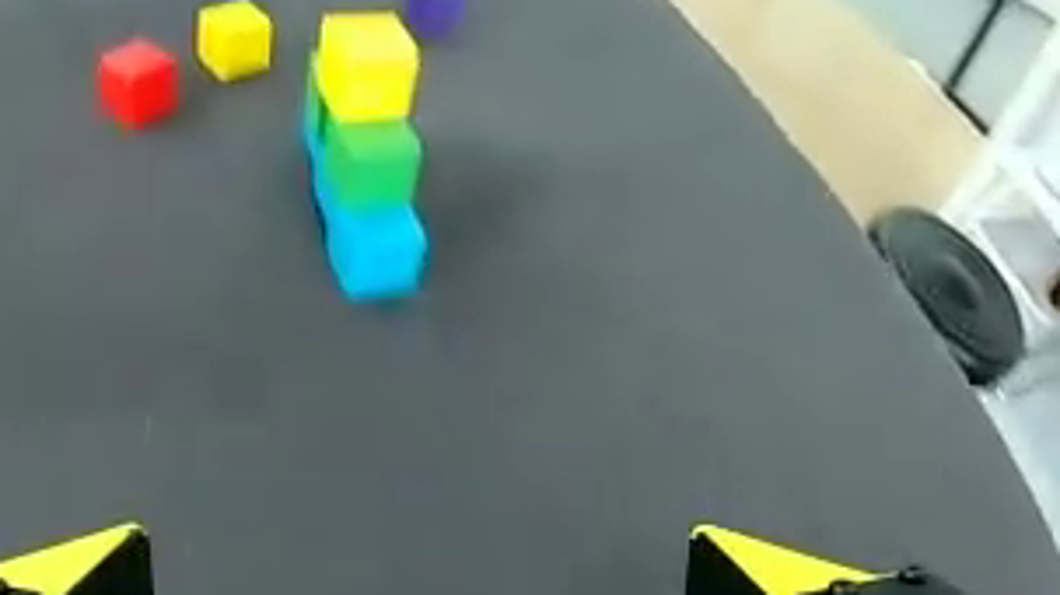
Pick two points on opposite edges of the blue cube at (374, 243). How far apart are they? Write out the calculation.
Physical size ≈ 3.6 cm
Edge pixels: (374, 211), (374, 299)
Apparent size = 299 - 211 = 88 px
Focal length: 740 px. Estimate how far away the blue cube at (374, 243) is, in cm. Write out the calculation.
Depth = focal length · physical size / apparent size = 740 · 3.6 / 88 = 30.3 cm
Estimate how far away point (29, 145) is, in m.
0.324
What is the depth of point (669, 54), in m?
0.533
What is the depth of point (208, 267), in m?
0.296
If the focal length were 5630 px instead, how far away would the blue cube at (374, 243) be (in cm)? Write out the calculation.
Depth = focal length · physical size / apparent size = 5630 · 3.6 / 88 = 230.3 cm
